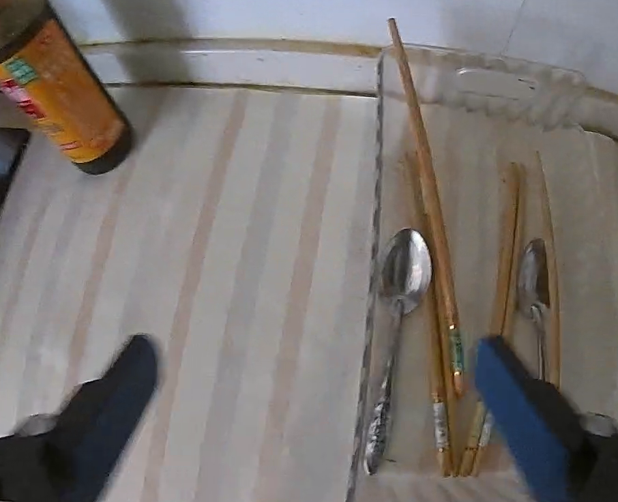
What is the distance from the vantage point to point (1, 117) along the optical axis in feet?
1.319

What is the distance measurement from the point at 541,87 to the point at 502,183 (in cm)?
9.0

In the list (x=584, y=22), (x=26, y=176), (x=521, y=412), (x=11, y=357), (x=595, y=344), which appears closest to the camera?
(x=521, y=412)

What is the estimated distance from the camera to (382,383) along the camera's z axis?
0.265m

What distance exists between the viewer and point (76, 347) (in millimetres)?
291

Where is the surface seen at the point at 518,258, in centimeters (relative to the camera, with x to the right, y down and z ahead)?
(15.7, 0.8, 28.5)

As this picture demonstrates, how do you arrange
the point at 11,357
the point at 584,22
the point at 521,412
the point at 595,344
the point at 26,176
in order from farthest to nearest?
the point at 26,176 > the point at 11,357 > the point at 595,344 > the point at 584,22 > the point at 521,412

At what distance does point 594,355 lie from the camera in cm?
25.0

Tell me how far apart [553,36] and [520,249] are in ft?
0.540

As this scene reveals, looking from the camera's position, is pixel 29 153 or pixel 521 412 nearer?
pixel 521 412

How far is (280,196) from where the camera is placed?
0.324 m

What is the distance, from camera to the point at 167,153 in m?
0.350

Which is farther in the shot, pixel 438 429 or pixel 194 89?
pixel 194 89

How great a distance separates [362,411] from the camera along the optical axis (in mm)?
259

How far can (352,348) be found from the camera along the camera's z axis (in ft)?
0.904

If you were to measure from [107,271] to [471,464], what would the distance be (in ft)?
1.011

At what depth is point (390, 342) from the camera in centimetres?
27.4

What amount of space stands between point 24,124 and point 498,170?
1.658 feet

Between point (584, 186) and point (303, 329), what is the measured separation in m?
0.263

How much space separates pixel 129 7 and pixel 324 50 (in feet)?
0.555

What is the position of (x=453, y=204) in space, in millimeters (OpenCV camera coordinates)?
(111, -34, 306)

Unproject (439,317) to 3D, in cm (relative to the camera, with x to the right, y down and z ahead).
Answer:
(9.0, 4.7, 27.6)

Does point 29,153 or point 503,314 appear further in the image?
point 29,153
